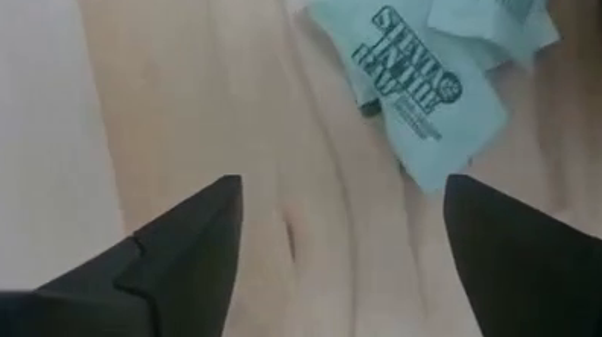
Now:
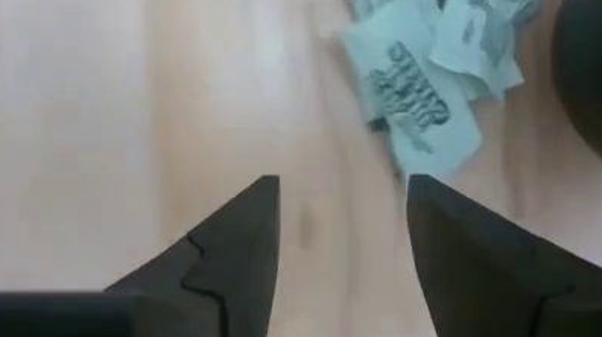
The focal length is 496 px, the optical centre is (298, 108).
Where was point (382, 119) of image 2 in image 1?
[375, 102]
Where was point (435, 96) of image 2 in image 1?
[440, 69]
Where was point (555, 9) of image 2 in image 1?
out of view
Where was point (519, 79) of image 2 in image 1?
[554, 36]
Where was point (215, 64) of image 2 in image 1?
[167, 55]
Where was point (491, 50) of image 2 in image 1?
[514, 3]
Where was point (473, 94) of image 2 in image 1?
[491, 62]
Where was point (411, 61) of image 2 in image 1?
[404, 28]
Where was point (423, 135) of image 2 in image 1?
[428, 118]
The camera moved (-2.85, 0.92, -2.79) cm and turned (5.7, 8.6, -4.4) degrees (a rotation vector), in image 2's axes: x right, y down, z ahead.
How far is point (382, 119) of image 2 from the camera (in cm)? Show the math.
Match in image 1: (375, 102)
Lens distortion: small
Corrected for the turn = (375, 102) rotated by (-5.7, -8.6, 4.4) degrees = (298, 154)
Parallax in x = 298 - 382 = -84 px
Pixels from centre = 298 - 298 = 0 px
Depth = (focal length × move right - pixels from centre × move ahead) / parallax = (496 × (-2.85) - 0 × (-2.79)) / (-84) = (-1413.6 - 0) / (-84) = -1413.6 / (-84) = 16.8 cm
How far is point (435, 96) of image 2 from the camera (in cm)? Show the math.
Match in image 1: (440, 69)
Lens distortion: small
Corrected for the turn = (440, 69) rotated by (-5.7, -8.6, 4.4) degrees = (363, 127)
Parallax in x = 363 - 435 = -72 px
Pixels from centre = 363 - 298 = 65 px
Depth = (focal length × move right - pixels from centre × move ahead) / parallax = (496 × (-2.85) - 65 × (-2.79)) / (-72) = (-1413.6 - (-181.35)) / (-72) = -1232.25 / (-72) = 17.1 cm
